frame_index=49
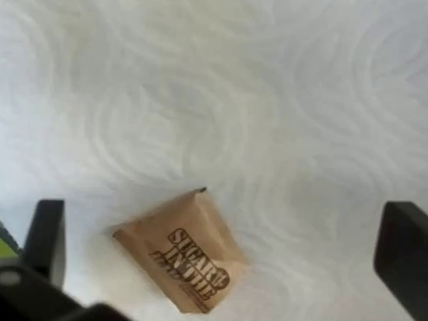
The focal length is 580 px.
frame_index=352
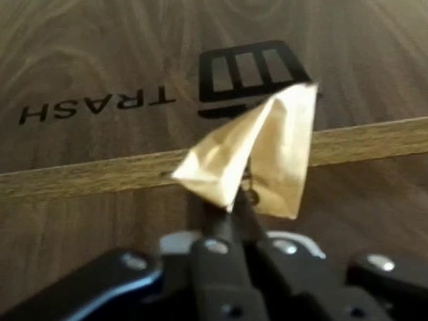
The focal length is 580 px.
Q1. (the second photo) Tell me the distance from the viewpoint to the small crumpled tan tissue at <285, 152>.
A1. Its depth is about 0.157 m.

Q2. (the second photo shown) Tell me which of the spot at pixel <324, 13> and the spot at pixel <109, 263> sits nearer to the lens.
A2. The spot at pixel <109, 263> is closest.

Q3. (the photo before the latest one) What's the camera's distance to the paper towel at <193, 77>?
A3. Somewhere near 0.217 m.

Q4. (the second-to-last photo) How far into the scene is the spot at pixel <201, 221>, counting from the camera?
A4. That's 0.250 m.

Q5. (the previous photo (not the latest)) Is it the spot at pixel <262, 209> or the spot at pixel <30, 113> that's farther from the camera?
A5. Looks like the spot at pixel <262, 209>.

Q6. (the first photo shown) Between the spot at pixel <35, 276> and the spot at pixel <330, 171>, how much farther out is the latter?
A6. Around 0.129 m, I think.

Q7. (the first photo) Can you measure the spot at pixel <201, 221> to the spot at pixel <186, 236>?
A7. They're about 0.009 m apart.

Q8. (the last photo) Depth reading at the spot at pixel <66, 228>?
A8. That's 0.252 m.

